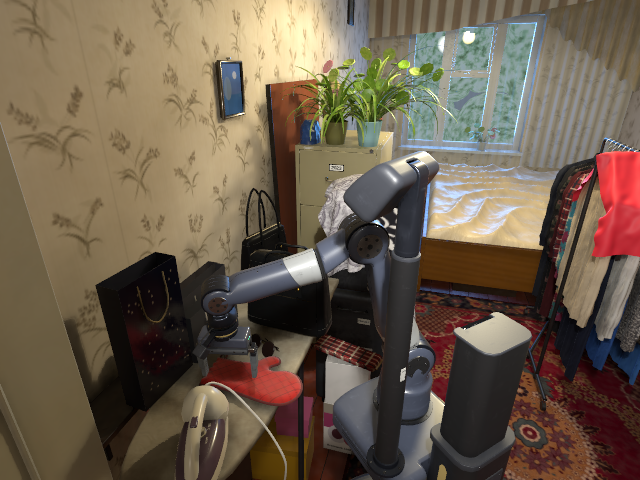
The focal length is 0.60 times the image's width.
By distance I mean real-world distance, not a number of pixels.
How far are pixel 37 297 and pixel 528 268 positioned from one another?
310.3 centimetres

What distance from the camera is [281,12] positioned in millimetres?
2102

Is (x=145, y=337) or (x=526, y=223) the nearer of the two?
(x=145, y=337)

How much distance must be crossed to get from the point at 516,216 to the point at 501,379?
2806 mm

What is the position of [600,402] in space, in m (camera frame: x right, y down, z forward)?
(1.564, 0.906, 2.200)

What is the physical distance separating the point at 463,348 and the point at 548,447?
5.480 feet

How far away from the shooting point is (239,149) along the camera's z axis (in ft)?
5.945

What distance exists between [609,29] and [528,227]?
2.530 metres

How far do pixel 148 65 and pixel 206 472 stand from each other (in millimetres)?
1115

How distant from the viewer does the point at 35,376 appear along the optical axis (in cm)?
54.4

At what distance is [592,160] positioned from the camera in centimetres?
237.1

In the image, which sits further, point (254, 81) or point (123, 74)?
point (254, 81)

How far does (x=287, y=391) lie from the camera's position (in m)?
1.113

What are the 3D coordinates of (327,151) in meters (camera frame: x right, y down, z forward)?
(0.040, -0.476, 2.120)

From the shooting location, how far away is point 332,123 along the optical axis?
6.871 ft

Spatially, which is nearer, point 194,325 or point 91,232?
point 91,232

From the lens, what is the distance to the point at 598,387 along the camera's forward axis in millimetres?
2302

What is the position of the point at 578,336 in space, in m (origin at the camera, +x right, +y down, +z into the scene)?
(1.321, 0.493, 2.015)

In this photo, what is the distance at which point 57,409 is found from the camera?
585 millimetres

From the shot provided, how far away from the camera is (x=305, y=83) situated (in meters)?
2.538

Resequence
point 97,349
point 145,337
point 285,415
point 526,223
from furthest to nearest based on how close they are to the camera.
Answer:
point 526,223 → point 285,415 → point 97,349 → point 145,337

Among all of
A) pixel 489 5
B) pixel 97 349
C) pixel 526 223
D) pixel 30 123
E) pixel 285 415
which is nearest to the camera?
pixel 30 123

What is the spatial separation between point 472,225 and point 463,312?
67.8 cm
